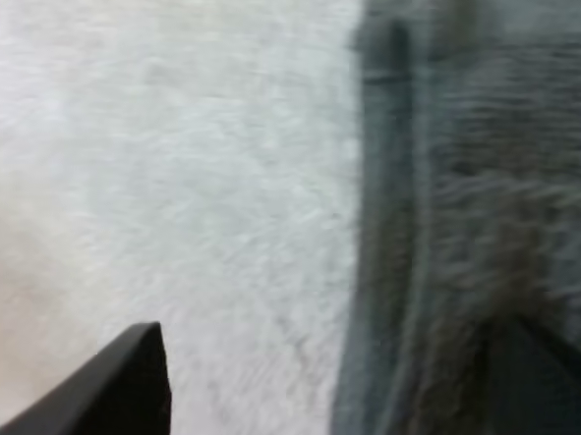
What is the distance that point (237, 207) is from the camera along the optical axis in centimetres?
20.0

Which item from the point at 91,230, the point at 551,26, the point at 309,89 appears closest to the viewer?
the point at 551,26

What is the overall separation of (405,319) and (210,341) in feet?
0.315

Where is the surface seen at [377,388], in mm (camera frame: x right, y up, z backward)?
(23, -45, -159)

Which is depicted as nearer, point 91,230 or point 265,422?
point 265,422

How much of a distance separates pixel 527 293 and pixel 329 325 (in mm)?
63

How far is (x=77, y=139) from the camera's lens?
0.849ft

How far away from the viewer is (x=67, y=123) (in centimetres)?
26.2

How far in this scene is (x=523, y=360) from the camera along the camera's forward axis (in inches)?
3.81

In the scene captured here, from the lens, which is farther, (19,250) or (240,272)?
(19,250)

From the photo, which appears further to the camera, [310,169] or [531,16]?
[310,169]

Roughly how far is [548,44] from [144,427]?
10.9 cm

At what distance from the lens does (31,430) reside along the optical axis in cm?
7.2

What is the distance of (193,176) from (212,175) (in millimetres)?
10

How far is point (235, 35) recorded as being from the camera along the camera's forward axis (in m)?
0.186

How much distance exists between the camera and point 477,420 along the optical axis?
0.147m

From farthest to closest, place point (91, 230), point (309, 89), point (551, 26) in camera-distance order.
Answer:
1. point (91, 230)
2. point (309, 89)
3. point (551, 26)

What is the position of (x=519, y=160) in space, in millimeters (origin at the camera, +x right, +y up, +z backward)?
(51, 13, -134)

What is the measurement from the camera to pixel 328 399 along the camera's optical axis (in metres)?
0.187

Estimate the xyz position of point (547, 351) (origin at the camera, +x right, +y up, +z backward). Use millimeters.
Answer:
(38, -20, -90)

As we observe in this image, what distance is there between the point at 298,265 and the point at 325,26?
0.071m

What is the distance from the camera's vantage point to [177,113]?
8.32 inches

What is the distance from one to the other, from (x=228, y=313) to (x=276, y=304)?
2.5 cm
